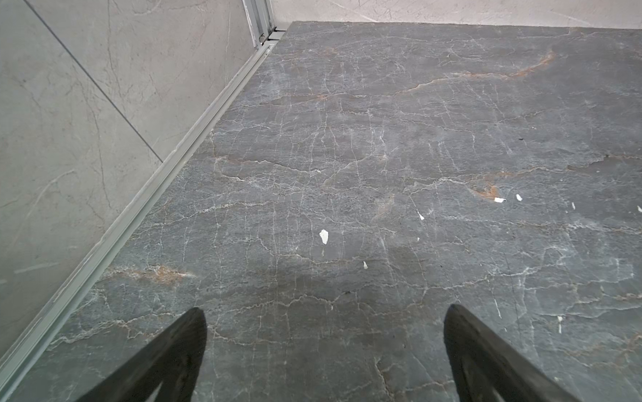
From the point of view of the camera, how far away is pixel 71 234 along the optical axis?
0.23 meters

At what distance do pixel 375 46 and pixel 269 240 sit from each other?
27.4 centimetres

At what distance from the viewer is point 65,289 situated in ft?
0.74

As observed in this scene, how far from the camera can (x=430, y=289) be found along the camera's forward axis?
0.493 feet

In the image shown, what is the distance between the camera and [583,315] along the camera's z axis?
13.4 centimetres

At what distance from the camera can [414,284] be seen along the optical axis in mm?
153

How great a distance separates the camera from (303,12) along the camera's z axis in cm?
38.9

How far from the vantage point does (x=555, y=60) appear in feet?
0.83

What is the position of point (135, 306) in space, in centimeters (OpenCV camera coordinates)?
(-12.1, 6.4, 16.6)

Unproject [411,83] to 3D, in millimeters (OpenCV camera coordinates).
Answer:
(99, -120, 258)

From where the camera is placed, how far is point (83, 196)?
0.23m

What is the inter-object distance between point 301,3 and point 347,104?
0.25 metres

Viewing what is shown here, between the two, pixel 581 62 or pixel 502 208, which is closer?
pixel 502 208

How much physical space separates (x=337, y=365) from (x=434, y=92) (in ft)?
0.80

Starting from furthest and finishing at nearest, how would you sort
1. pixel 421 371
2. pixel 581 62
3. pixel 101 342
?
1. pixel 581 62
2. pixel 101 342
3. pixel 421 371

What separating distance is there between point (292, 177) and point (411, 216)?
0.326ft

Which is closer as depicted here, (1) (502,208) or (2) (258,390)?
(2) (258,390)

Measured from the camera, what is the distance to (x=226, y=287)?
0.17m

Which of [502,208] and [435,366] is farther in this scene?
[502,208]

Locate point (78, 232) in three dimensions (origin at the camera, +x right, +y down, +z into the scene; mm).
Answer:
(-229, 27, 237)

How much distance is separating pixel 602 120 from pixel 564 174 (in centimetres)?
7.9

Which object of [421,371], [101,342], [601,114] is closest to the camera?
[421,371]

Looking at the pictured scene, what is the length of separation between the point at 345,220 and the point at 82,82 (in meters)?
0.26
